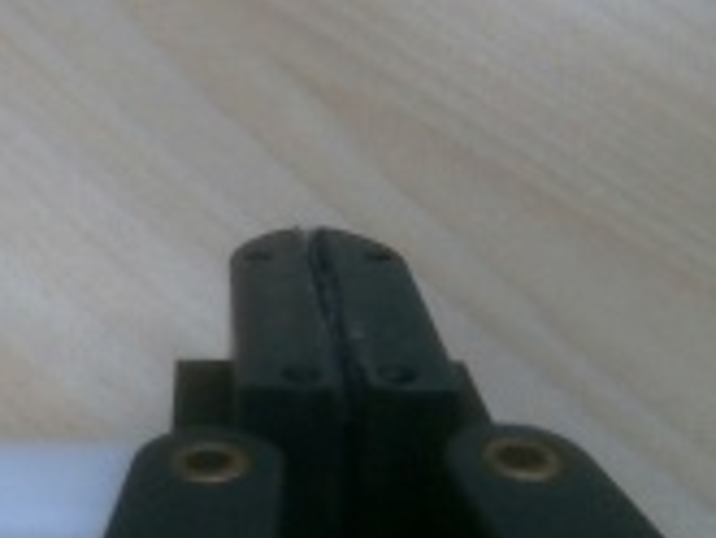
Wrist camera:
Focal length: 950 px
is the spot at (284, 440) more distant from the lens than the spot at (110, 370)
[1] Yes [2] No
2
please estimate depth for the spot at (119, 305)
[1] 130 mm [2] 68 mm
1
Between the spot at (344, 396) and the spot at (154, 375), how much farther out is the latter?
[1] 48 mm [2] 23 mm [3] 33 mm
1
